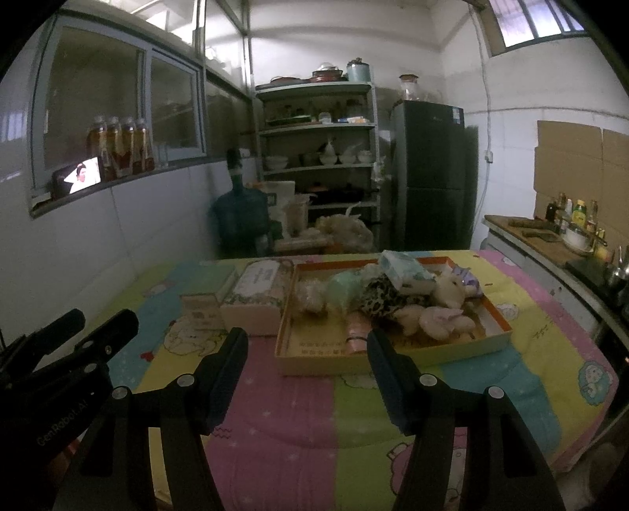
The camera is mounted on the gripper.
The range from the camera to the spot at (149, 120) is 62.0 cm.
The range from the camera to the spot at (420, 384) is 7.2 cm.
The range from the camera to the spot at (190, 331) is 33.5 cm.
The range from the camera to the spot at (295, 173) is 206.8 cm.
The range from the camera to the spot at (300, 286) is 36.0 cm.
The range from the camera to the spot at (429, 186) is 169.5 cm.
